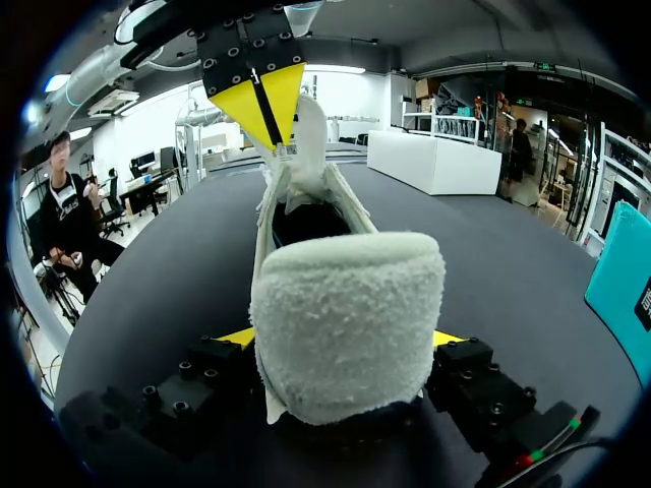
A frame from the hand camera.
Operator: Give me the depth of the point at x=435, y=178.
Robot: Around 44.7 cm
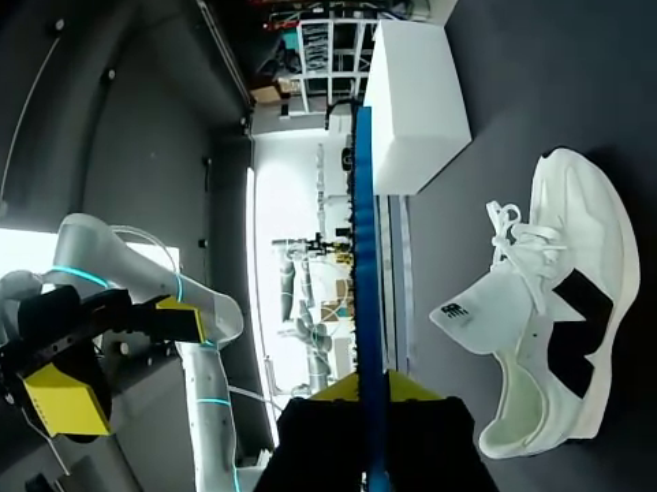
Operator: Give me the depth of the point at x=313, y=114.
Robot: Around 477.6 cm
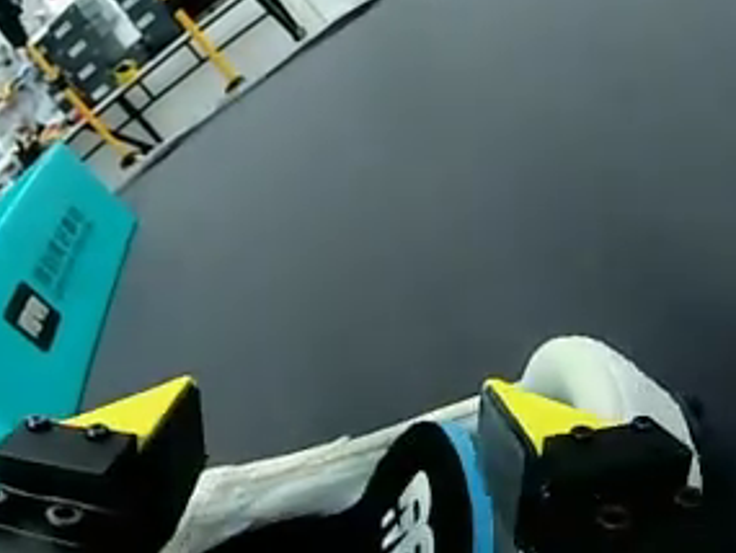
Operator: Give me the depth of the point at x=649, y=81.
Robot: Around 31.4 cm
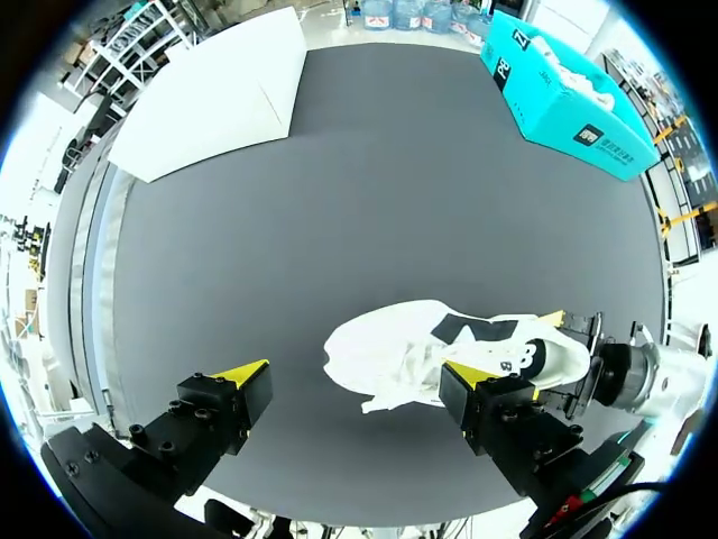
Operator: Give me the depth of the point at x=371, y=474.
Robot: Around 25.6 cm
